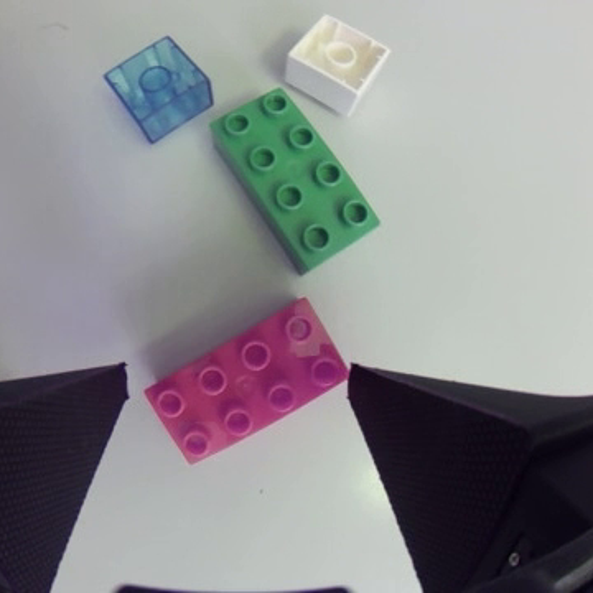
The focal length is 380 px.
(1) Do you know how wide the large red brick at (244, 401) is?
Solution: ~0.030 m
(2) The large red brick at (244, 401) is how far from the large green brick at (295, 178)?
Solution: ~0.076 m
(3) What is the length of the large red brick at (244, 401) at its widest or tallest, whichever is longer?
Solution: ~0.063 m
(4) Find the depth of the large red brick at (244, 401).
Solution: ~0.118 m
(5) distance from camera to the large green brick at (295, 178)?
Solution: ~0.124 m
